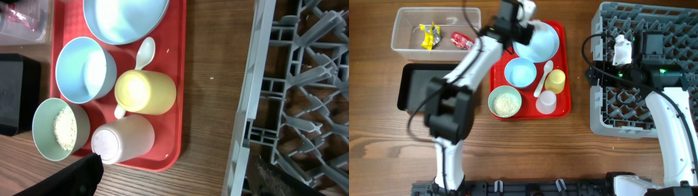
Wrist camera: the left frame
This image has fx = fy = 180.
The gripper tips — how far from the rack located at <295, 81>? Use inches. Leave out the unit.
8.1
